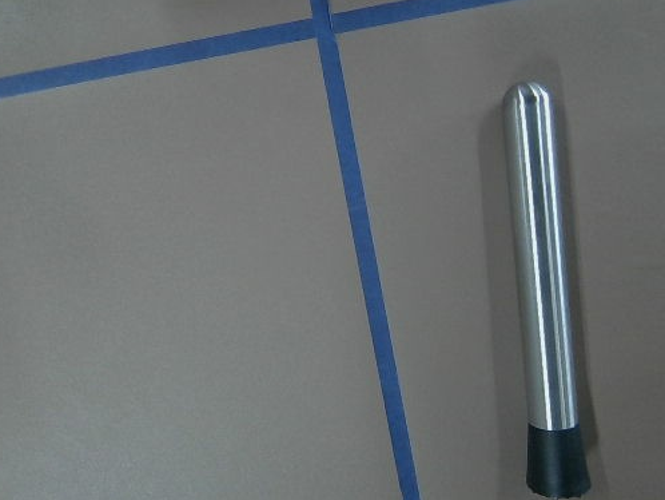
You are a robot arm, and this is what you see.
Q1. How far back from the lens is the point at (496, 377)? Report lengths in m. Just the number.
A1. 0.335

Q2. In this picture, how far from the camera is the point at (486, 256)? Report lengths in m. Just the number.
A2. 0.326

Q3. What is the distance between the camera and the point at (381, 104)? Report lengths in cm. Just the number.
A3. 31.7

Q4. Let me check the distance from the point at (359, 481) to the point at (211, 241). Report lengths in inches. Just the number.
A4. 6.1

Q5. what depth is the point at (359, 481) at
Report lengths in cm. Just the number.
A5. 34.4

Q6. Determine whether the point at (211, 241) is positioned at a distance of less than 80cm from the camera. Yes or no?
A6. Yes.

